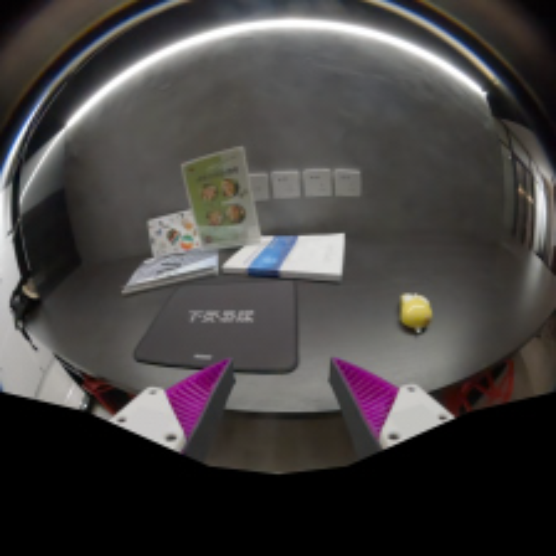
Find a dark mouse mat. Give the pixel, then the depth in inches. 217,328, 15 in
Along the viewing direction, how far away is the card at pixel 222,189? 24 in.
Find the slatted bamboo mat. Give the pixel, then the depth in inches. No slatted bamboo mat in this image.
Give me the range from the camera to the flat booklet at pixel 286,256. 22 in.
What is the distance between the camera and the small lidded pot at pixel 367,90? Not in the image.
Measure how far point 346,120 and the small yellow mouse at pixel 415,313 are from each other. 24 in.
